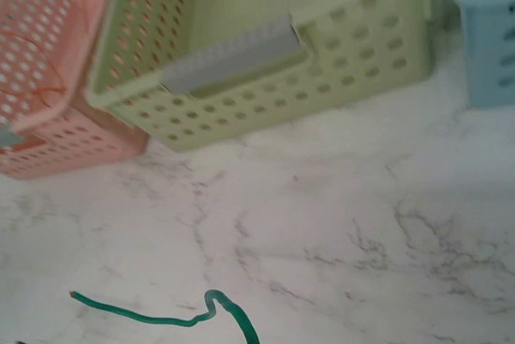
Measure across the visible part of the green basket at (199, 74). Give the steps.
True size ~ 21.2 cm
Opposite edges: (91, 74), (426, 74)
Size in pixels = 426 - 91 = 335 px
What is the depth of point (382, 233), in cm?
20.1
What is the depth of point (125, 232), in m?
0.301
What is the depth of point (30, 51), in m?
0.437
